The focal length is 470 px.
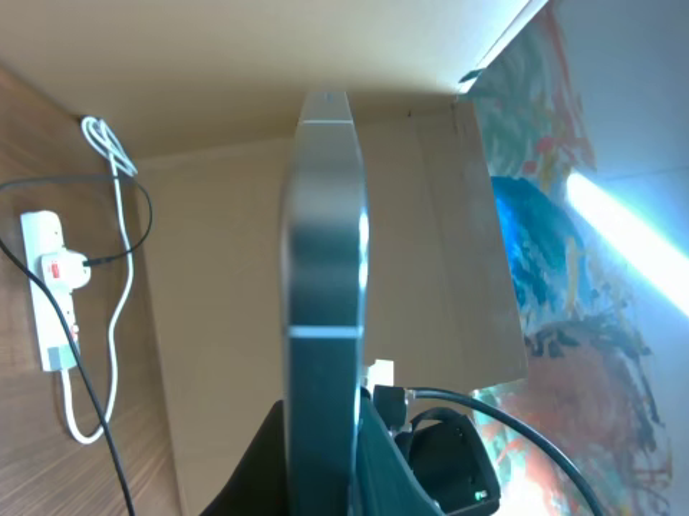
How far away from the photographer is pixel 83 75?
63.9 cm

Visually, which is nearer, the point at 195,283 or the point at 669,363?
the point at 195,283

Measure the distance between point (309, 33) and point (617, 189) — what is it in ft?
7.53

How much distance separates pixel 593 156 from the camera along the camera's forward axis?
8.160ft

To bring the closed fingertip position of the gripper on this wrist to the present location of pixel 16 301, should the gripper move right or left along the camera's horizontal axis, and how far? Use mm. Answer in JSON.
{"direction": "left", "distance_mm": 379}

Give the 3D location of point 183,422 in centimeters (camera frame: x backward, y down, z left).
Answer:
(-96.3, 34.7, 34.1)

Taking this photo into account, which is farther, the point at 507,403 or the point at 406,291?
the point at 507,403

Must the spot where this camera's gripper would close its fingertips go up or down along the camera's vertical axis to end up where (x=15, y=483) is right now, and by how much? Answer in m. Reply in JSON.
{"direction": "down", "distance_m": 0.205}

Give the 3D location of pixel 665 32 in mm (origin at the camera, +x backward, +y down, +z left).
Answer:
(-2521, -1196, -1694)

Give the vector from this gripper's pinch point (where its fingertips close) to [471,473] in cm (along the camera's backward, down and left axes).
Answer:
(-20.2, 10.3, -8.6)

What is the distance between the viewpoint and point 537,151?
8.369ft

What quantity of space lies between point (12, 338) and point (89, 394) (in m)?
0.18

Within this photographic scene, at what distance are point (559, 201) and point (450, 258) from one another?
5.946 feet

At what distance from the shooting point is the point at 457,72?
0.90 metres

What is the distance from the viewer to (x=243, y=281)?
3.229ft

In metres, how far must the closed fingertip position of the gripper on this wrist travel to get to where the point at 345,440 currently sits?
0.03

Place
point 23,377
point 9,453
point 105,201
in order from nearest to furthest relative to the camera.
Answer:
point 9,453, point 23,377, point 105,201

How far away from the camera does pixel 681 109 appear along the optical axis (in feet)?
8.03

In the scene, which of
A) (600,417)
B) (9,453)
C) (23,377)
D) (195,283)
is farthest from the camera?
(600,417)

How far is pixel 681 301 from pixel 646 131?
1075 mm

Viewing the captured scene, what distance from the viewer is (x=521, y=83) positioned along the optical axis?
2.59 meters

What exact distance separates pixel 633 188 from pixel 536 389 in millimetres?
1145

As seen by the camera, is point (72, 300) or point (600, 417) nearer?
point (72, 300)

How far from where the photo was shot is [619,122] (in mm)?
2490

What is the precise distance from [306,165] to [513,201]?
2678mm

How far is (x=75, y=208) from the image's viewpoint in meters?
0.70

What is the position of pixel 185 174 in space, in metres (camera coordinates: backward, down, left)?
(-0.992, -0.182, 0.344)
